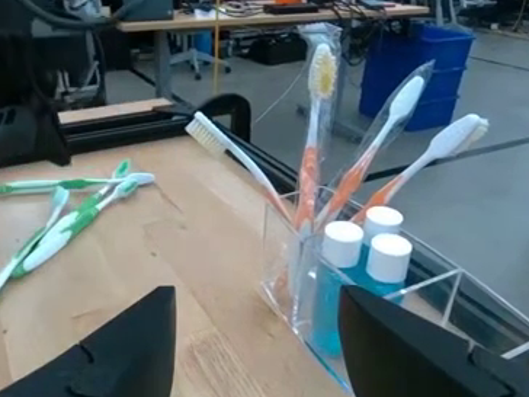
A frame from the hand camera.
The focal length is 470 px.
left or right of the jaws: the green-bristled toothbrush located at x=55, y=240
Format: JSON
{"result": "left"}
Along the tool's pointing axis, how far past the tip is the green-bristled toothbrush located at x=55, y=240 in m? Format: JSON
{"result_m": 0.306}
